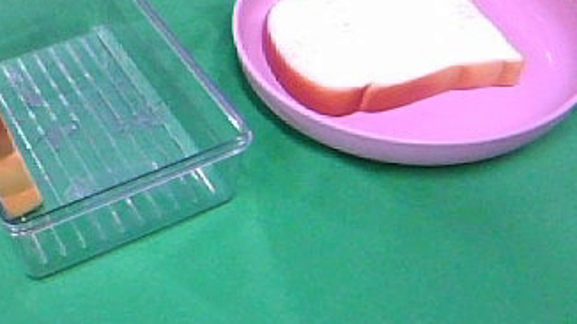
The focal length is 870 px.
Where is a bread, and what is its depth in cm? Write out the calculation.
Pixel: (381, 39)
Opposite edges: (270, 61), (487, 17)
Span in the image = √((487 − 270)² + (61 − 17)²) = 221 px
Physical span ≈ 13.4 cm
Distance from the camera = focal length × physical span ÷ span in the image = 870 × 13.4 ÷ 221 = 52.8 cm
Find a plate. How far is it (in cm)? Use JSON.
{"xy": [462, 126], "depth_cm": 49.6}
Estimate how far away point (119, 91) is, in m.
0.533
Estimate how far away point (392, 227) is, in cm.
45.7
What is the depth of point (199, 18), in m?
0.580
